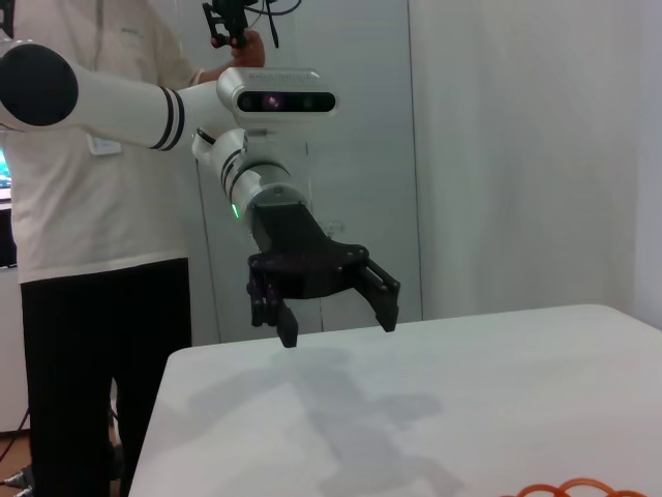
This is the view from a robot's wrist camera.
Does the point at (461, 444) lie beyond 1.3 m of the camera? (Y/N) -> N
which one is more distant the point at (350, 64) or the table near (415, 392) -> the point at (350, 64)
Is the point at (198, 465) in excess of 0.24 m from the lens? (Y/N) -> Y
